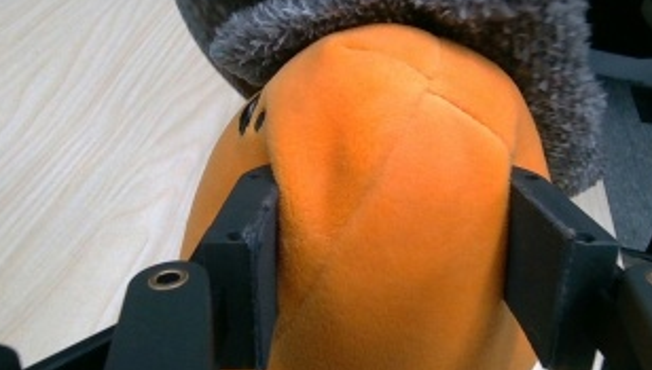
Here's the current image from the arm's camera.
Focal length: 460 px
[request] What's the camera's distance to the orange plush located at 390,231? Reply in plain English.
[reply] Looks like 0.079 m.
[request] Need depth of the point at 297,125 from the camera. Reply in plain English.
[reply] The point at 297,125 sits about 0.087 m away.
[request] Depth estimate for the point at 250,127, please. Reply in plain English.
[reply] I'd estimate 0.101 m.
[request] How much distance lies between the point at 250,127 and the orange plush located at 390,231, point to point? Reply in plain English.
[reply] About 0.041 m apart.
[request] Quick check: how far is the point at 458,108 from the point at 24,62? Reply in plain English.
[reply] That's roughly 0.355 m.
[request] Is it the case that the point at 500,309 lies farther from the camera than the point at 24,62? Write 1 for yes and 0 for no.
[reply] 0
